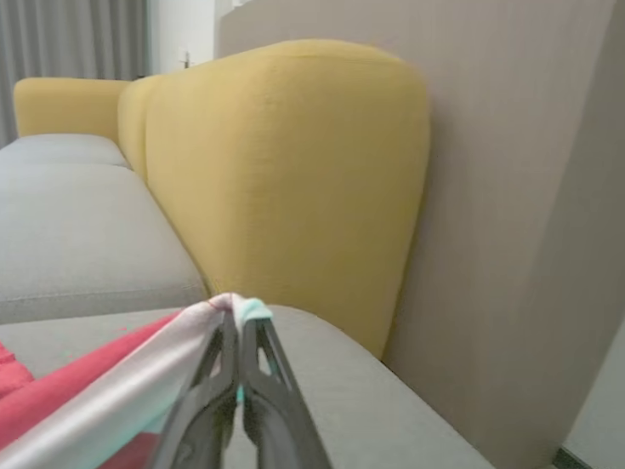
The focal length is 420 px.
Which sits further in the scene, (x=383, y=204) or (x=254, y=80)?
(x=383, y=204)

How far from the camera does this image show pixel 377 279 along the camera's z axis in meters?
0.701

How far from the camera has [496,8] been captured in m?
0.625

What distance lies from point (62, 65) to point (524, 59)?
3.379 m

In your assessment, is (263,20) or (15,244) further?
(263,20)

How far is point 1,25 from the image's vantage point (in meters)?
2.765

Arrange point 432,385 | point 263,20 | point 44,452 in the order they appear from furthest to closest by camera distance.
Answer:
point 263,20 > point 432,385 > point 44,452

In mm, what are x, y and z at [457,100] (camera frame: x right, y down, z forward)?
(204, -191, 679)

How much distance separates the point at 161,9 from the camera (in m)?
2.725

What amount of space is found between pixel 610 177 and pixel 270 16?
39.62 inches

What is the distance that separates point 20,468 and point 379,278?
615mm

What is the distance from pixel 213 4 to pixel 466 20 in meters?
1.355

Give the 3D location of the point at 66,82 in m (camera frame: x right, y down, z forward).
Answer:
(-1.447, -0.909, 2.387)

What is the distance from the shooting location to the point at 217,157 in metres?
0.658

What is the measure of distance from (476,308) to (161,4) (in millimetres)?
2857

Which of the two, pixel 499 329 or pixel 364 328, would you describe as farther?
pixel 364 328

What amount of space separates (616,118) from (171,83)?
97.5 cm

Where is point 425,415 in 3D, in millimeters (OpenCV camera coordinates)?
(94, 151, 354)

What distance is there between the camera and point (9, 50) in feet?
9.269

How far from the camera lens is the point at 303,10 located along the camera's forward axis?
1096mm

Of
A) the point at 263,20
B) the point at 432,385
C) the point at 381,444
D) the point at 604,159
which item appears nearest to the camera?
the point at 381,444

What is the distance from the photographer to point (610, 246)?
2.095ft

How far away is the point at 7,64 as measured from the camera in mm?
2833
